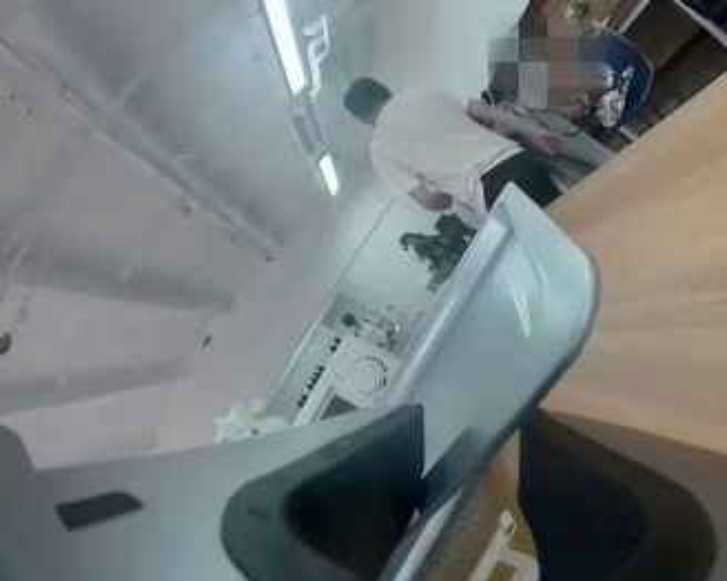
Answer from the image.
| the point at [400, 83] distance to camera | 3.86 meters |
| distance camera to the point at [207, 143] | 3.22 meters |
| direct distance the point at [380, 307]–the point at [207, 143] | 3.52 meters |
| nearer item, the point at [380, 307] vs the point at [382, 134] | The point at [382, 134] |
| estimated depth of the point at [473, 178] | 1.15 meters |
